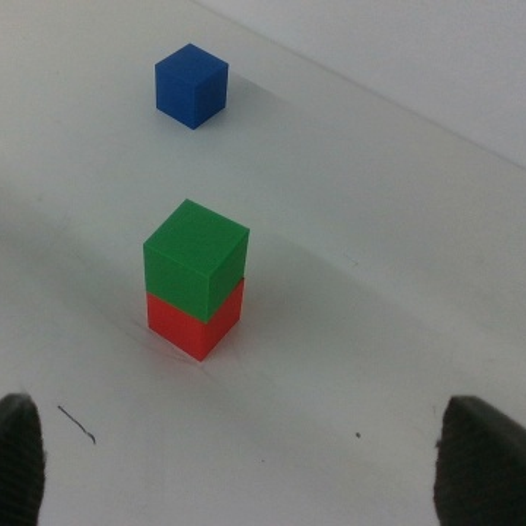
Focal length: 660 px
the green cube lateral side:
left
